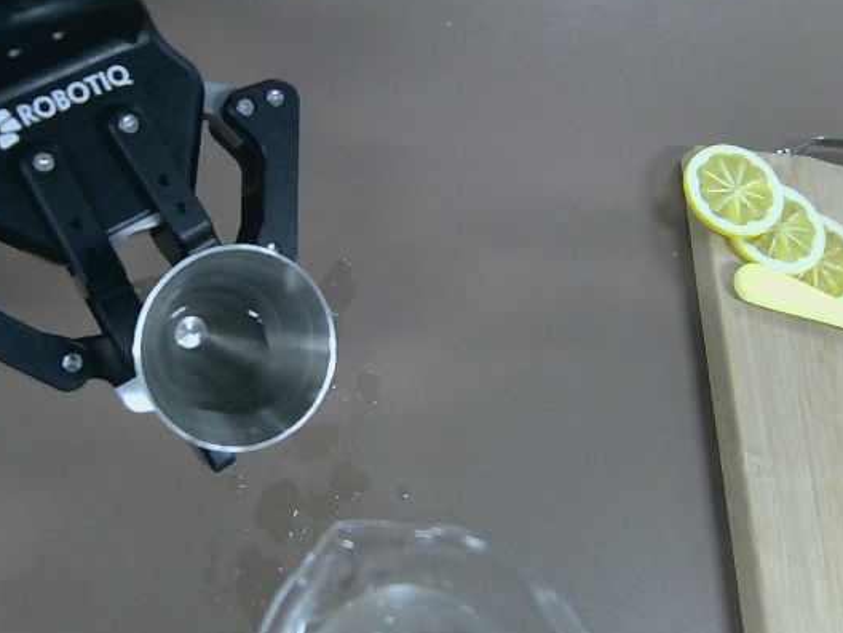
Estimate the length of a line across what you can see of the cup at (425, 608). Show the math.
True size ≈ 14.9 cm
Endpoints: (269, 608), (569, 608)
Size in the image = 569 - 269 = 300 px
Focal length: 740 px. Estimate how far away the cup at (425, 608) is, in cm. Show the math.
Distance = focal length · true size / size in the image = 740 · 14.9 / 300 = 36.8 cm
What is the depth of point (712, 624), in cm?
37.6
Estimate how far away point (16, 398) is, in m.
0.345
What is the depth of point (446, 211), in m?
0.413
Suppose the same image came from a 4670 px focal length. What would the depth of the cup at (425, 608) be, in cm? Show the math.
Distance = focal length · true size / size in the image = 4670 · 14.9 / 300 = 231.9 cm
